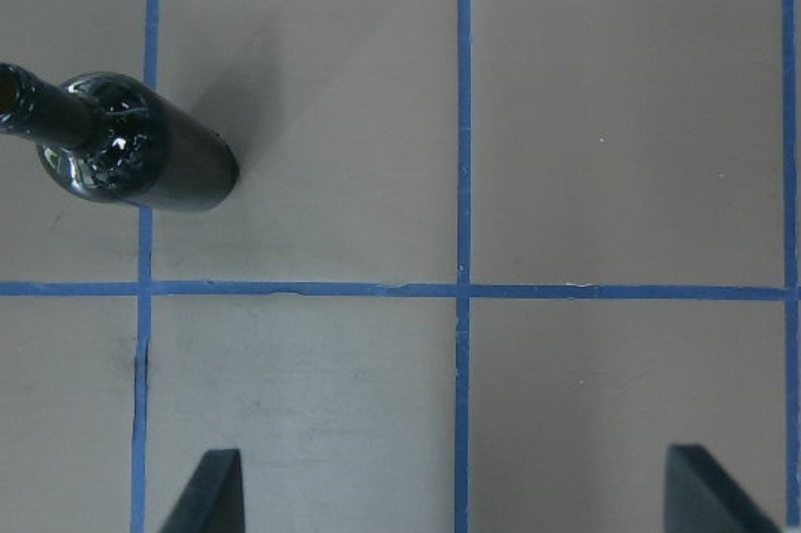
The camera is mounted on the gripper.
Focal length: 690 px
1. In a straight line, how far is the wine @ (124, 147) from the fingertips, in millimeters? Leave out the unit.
263
